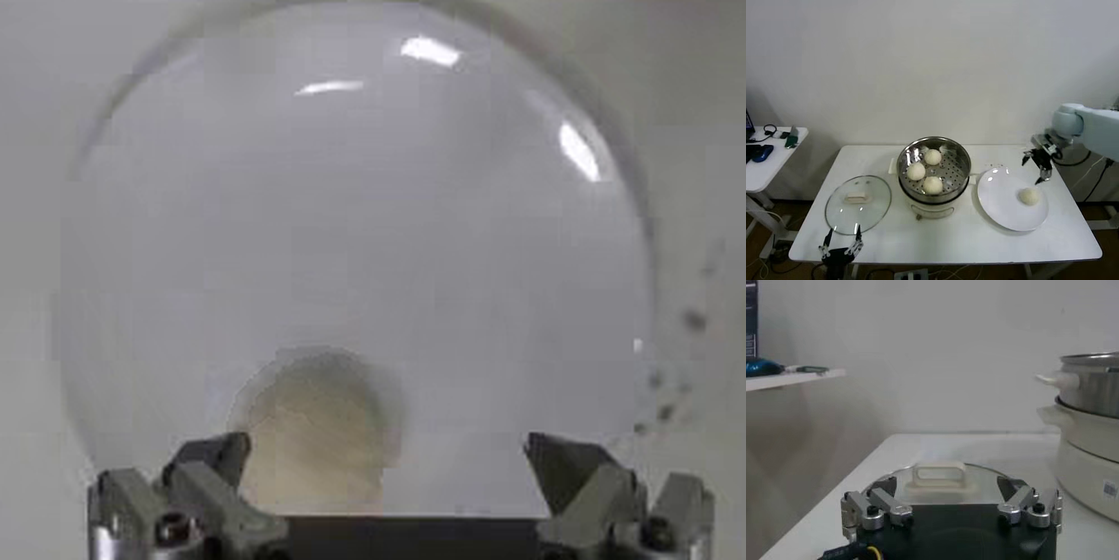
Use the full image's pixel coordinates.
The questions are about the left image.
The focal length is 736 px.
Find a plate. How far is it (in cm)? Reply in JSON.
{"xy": [371, 216], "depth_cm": 39.3}
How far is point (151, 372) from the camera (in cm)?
38.1
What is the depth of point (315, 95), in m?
0.38
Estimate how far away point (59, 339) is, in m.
0.37
